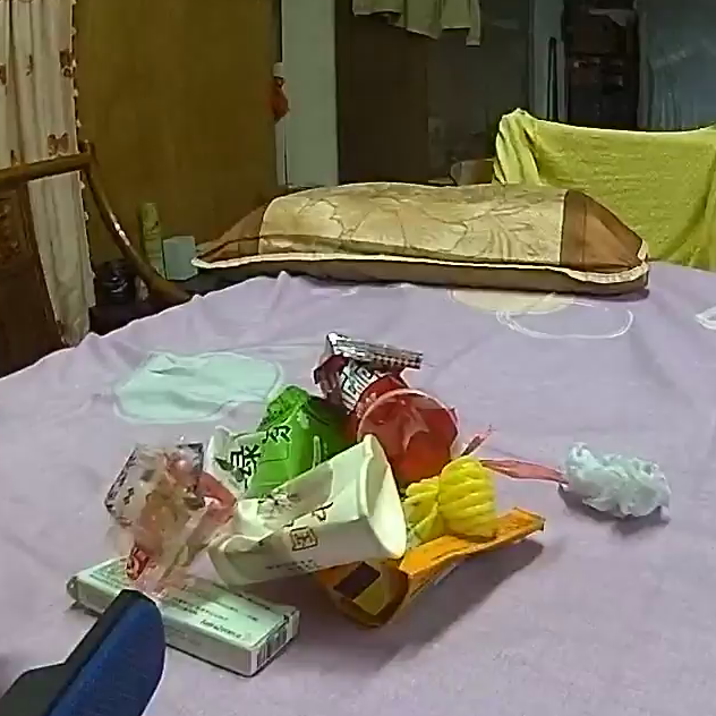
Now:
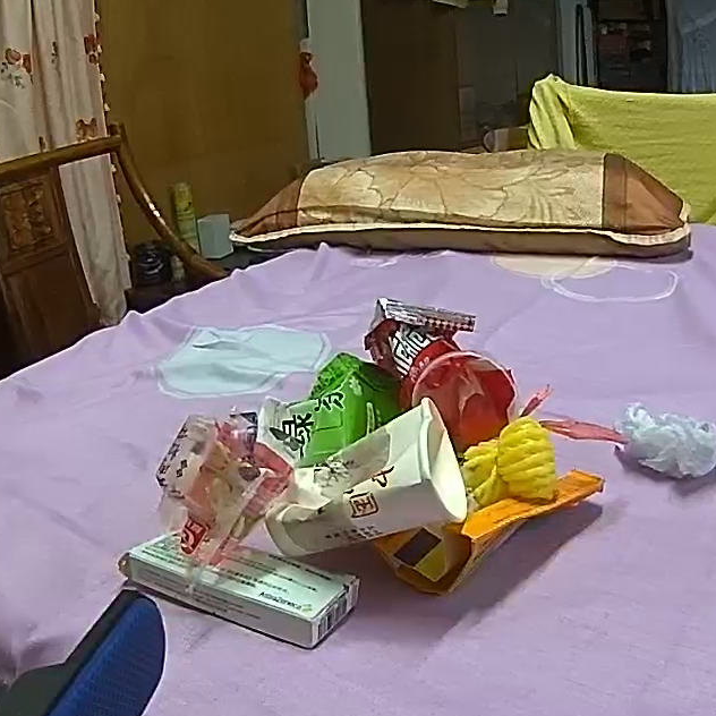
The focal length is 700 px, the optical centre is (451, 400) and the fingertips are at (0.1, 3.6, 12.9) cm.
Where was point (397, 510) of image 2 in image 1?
[335, 545]
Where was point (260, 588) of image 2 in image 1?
[201, 616]
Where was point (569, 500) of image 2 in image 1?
[508, 538]
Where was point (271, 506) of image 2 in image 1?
[214, 536]
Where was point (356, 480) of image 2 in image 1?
[297, 513]
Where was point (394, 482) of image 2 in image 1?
[333, 517]
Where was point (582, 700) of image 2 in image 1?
out of view
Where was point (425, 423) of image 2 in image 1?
[366, 460]
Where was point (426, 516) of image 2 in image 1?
[364, 551]
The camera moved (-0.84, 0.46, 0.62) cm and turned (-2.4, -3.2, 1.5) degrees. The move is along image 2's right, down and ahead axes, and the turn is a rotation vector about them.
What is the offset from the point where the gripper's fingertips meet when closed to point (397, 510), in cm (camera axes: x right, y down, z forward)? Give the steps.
In image 1: (335, 545)
Lens distortion: too large to triangulate
Estimated depth ≈ 28.6 cm
Right of the camera = (x - centre x) × depth / focal length = (397 - 451) × 28.6 / 700 = -2.2 cm
Down from the camera = (y - centre y) × depth / focal length = (510 - 400) × 28.6 / 700 = 4.5 cm
From the fingertips = (right, down, depth) - fingertips = (-2.2, 4.5, 28.6) - (0.1, 3.6, 12.9) = (-2.3, 0.9, 15.7) cm
Between the fingers? no
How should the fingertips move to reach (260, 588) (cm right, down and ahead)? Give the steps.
In image 1: (201, 616)
Lens distortion: too large to triangulate
Estimated depth ≈ 29.0 cm
Right of the camera ≈ -8.4 cm
Down from the camera ≈ 8.2 cm
From the fingertips = (right, down, depth) - fingertips = (-8.4, 8.2, 29.0) - (0.1, 3.6, 12.9) = (-8.5, 4.6, 16.1) cm
Between the fingers? no
